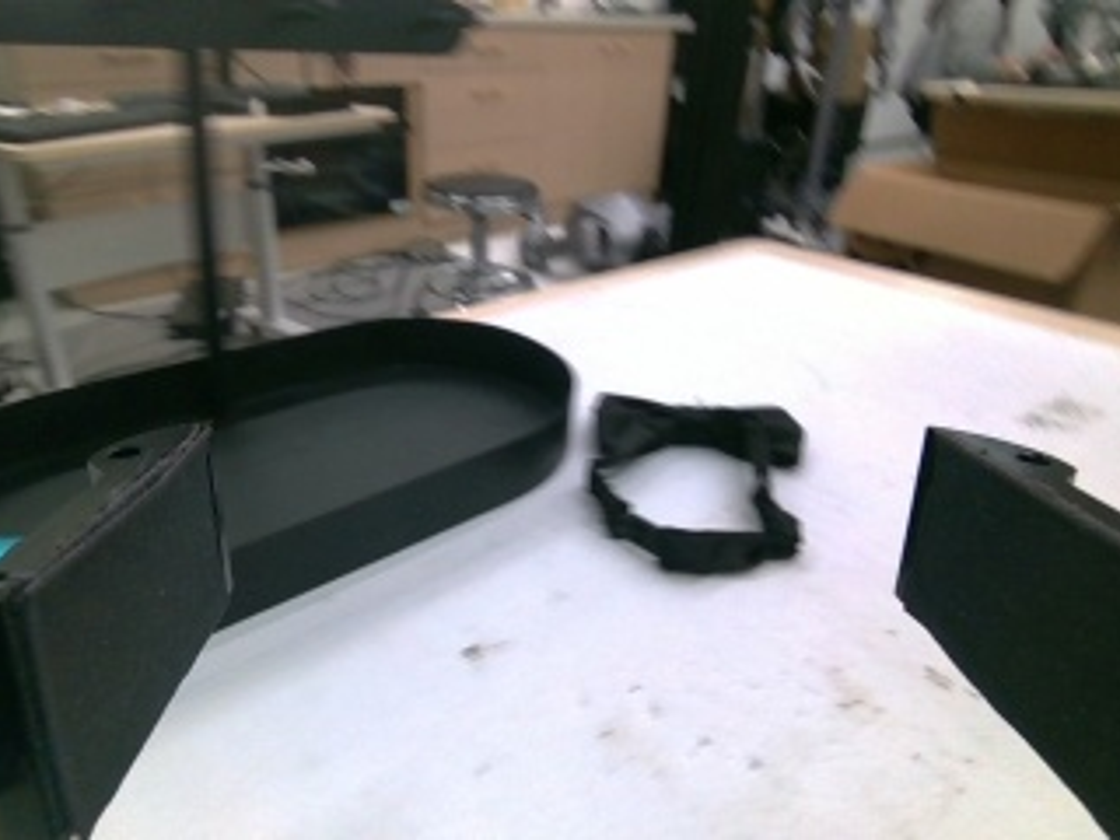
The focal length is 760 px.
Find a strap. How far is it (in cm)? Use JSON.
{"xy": [642, 428], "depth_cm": 35.1}
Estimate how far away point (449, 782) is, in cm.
20.2
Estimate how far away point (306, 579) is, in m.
0.264
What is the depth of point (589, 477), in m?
0.316
